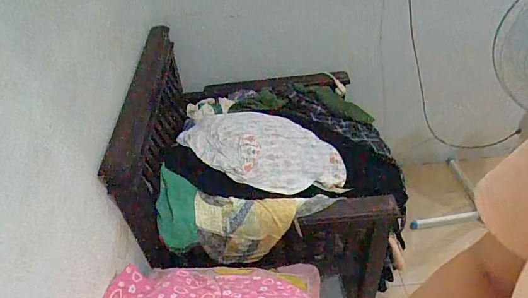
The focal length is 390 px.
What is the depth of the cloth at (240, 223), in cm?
99.0
